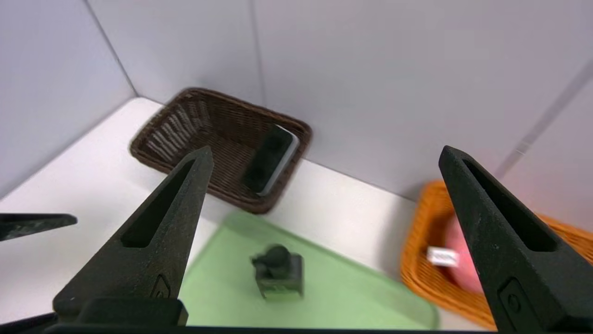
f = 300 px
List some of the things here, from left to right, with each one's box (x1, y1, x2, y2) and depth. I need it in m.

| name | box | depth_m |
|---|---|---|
| dark brown wicker basket | [130, 88, 312, 214] | 0.631 |
| green cutting board | [179, 212, 438, 330] | 0.474 |
| black smartphone | [242, 125, 299, 196] | 0.539 |
| orange wicker basket | [401, 181, 593, 330] | 0.484 |
| pink round object | [446, 216, 483, 293] | 0.412 |

